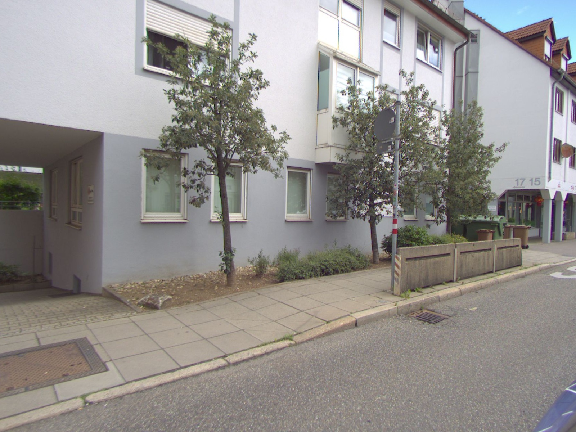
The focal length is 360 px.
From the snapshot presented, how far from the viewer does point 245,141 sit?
572cm

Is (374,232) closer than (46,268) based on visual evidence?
Yes

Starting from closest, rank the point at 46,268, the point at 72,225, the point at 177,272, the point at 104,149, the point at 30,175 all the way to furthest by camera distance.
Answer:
the point at 104,149 < the point at 177,272 < the point at 72,225 < the point at 46,268 < the point at 30,175

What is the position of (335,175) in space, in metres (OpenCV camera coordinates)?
(1.47, -1.19, 10.94)

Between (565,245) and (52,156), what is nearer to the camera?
(52,156)

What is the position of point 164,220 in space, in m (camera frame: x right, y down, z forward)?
(-2.48, 0.09, 7.21)

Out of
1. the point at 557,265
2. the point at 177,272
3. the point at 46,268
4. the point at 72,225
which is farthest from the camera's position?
the point at 46,268

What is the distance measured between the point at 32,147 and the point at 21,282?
564 centimetres

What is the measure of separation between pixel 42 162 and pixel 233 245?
866 cm

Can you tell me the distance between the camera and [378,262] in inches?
378

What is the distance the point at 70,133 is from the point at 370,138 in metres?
6.36

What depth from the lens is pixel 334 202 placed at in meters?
9.12

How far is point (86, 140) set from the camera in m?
7.62

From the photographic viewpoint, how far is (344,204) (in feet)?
35.4

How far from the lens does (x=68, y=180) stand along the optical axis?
9616mm

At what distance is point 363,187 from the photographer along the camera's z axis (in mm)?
9219

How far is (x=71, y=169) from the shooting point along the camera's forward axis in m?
9.59

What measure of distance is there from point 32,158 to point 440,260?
1193 cm

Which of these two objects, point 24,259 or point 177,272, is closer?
point 177,272

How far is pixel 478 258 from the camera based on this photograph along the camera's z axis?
818 cm

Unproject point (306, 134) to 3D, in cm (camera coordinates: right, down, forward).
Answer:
(50, -212, 963)

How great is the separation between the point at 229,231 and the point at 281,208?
2695mm

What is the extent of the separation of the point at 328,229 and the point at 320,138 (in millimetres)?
2515
